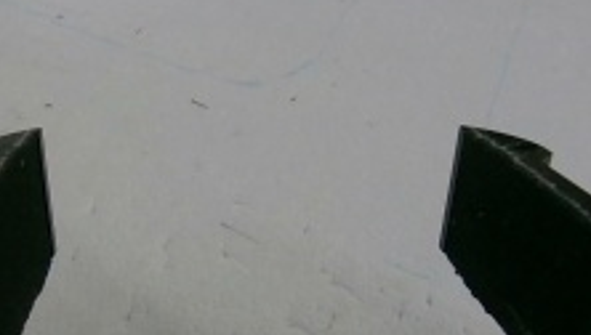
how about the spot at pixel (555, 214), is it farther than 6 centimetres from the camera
Yes.

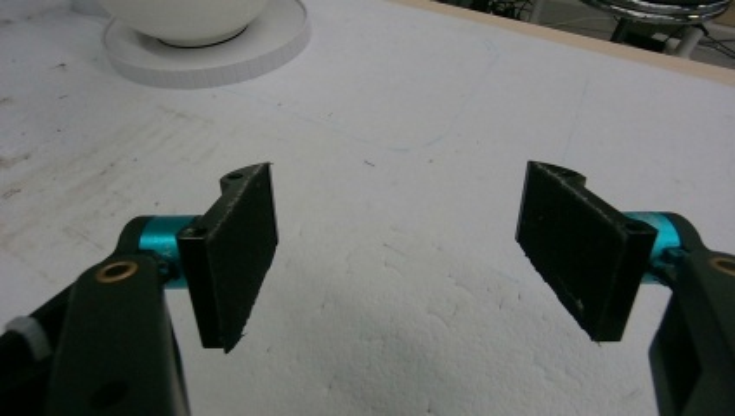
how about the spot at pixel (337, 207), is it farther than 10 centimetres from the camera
Yes.

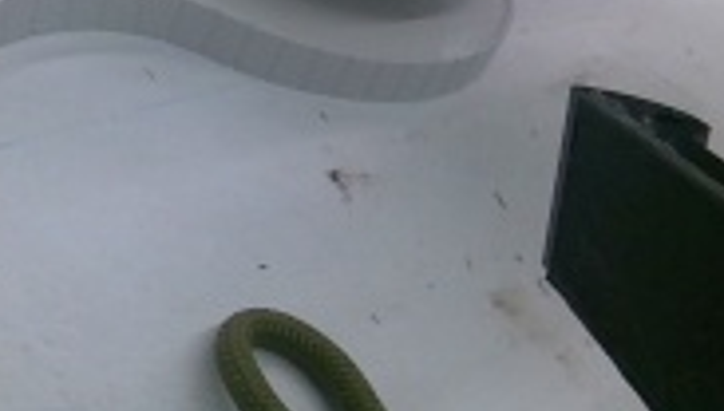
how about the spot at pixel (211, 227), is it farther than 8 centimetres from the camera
Yes.

